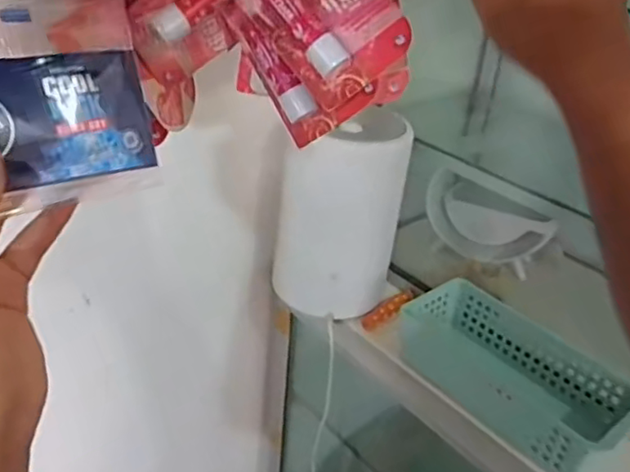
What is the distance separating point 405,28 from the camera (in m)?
0.356

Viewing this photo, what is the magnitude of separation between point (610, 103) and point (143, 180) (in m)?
0.655

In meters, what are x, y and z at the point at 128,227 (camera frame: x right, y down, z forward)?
(-0.268, -0.012, 0.865)

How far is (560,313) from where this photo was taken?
1027 millimetres

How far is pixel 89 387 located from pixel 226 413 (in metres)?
0.261

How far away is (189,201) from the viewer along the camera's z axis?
34.67 inches

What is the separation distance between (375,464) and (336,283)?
741mm

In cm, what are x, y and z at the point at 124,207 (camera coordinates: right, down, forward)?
(-26.8, -4.1, 84.7)

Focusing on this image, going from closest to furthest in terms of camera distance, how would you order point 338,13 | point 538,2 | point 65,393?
point 538,2 < point 338,13 < point 65,393

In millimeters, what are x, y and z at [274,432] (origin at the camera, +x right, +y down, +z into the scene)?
(-78, 372, 1168)

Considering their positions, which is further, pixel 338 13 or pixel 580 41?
pixel 338 13

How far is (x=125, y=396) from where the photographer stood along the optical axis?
1072mm

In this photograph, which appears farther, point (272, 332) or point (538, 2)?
point (272, 332)

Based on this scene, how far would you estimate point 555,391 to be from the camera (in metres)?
0.802

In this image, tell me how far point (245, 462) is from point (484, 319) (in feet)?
2.036

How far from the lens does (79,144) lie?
28.4cm

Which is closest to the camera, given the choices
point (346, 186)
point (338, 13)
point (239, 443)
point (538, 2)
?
point (538, 2)

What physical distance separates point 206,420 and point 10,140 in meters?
0.984

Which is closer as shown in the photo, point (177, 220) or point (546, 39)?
point (546, 39)

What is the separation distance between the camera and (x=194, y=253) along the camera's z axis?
3.048ft

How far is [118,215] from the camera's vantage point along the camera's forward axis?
0.849 metres

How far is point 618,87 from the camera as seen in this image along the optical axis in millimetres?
312

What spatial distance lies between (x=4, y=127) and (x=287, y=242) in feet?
2.101
